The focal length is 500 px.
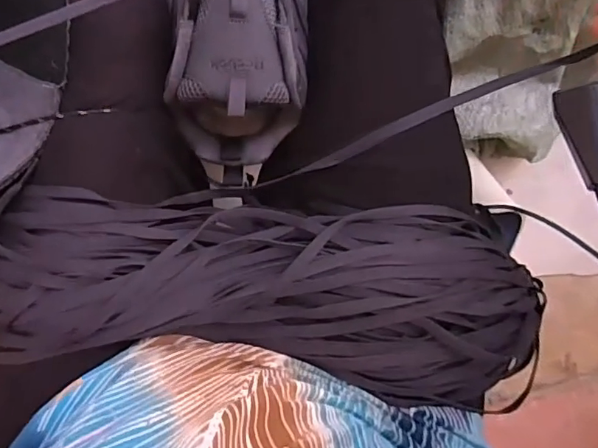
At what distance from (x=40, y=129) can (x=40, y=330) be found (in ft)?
0.421

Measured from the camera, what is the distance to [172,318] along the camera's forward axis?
12.27 inches

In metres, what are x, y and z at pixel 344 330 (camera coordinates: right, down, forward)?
(0.025, 0.063, 0.326)

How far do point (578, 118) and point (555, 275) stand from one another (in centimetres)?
51.5

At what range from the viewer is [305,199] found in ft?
1.222

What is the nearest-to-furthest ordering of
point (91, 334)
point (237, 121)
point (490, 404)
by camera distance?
1. point (91, 334)
2. point (237, 121)
3. point (490, 404)

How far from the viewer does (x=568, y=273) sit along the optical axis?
31.77 inches

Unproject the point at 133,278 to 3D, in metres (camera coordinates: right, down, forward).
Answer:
(-0.103, 0.033, 0.304)

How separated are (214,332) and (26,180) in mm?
159

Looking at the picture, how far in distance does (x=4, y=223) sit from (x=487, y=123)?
19.97 inches

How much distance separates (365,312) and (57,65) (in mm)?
248

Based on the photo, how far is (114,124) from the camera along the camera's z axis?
1.030 ft

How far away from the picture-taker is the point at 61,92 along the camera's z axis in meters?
0.301

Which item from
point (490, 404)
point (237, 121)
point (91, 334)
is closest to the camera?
point (91, 334)

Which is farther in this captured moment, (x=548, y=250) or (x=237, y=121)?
(x=548, y=250)

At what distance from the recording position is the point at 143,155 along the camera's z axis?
0.327m

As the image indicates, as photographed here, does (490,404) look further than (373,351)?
Yes

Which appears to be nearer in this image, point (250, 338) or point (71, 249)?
point (71, 249)

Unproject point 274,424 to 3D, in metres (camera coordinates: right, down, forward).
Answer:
(-0.016, 0.107, 0.292)

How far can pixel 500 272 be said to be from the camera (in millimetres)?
351

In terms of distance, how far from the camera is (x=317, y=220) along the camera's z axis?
1.119 feet

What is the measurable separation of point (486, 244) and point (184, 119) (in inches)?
9.03

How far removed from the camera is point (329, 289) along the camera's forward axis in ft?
1.056
